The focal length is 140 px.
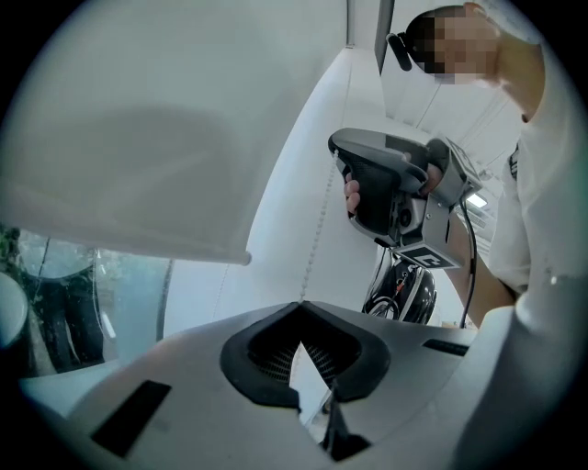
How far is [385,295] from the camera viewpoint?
463mm

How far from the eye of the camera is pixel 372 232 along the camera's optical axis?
0.146 m

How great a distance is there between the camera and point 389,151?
10.2 centimetres

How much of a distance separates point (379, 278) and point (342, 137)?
1.750 ft

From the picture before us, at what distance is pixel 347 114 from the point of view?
39.29 inches

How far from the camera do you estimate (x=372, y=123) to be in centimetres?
105.4

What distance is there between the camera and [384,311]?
44.9 cm

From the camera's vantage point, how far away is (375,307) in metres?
0.469

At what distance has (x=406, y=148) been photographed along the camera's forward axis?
98 mm

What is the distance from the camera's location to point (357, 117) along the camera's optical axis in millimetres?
1021

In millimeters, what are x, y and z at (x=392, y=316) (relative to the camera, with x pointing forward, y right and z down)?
(424, 374, 313)

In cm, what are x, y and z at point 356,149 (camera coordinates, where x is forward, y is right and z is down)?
(11.9, 6.0, -8.6)

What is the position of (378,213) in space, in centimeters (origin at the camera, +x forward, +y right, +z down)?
(13.9, 9.1, -2.4)

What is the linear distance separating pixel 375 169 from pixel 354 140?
38mm
